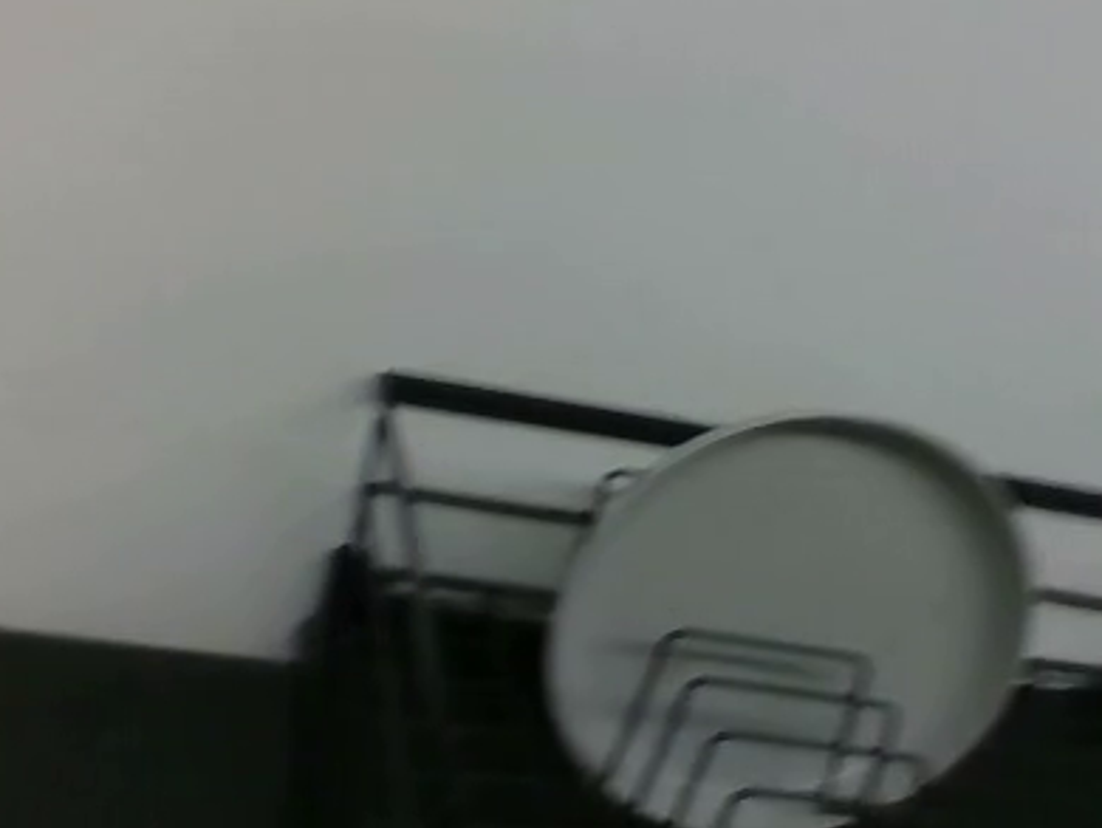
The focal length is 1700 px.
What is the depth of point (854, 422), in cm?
64.2
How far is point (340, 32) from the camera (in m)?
0.635
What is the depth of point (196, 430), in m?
0.721
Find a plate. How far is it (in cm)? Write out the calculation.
Pixel: (792, 611)
Opposite edges: (559, 601), (1017, 652)
Apparent span = sqrt((1017 - 559)^2 + (652 - 601)^2) = 461 px
Physical span: about 18.6 cm
Distance from the camera = focal length * physical span / apparent span = 1700 * 18.6 / 461 = 68.6 cm
